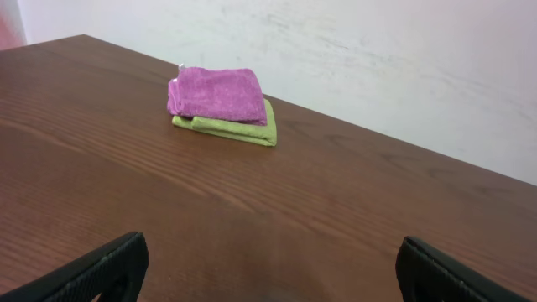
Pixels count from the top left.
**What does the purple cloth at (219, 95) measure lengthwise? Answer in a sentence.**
Along its longest axis, the purple cloth at (219, 95) measures 0.155 m.

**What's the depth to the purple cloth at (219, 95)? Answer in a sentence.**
From the lens, the purple cloth at (219, 95) is about 0.450 m away.

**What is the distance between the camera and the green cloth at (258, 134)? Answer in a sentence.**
The distance from the camera to the green cloth at (258, 134) is 0.438 m.

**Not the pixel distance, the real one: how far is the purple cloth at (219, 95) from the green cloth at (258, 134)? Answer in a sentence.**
A straight line from the purple cloth at (219, 95) to the green cloth at (258, 134) would be 0.093 m long.

